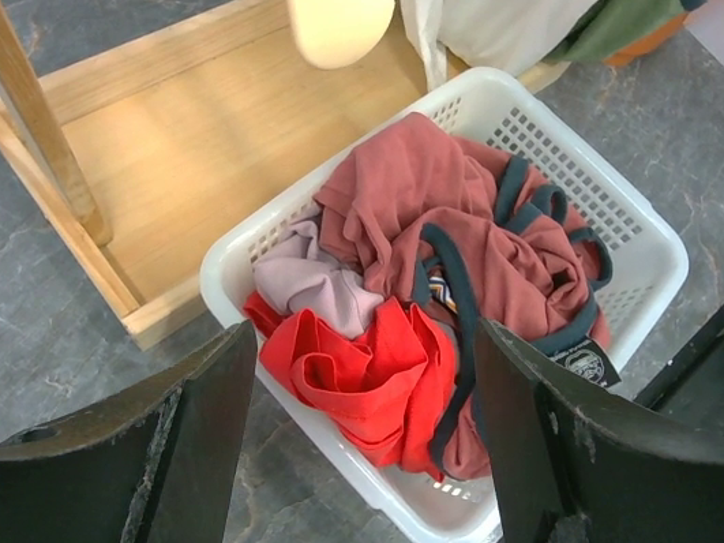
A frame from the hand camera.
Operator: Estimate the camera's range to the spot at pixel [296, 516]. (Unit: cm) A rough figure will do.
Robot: 42 centimeters
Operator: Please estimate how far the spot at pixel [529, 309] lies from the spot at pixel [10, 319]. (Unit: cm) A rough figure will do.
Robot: 40 centimeters
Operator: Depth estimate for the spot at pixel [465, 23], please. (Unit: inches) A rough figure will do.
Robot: 20 inches
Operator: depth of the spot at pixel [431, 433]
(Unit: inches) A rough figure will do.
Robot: 15 inches
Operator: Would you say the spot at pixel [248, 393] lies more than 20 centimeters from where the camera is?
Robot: no
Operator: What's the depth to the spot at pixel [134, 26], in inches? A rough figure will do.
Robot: 22 inches
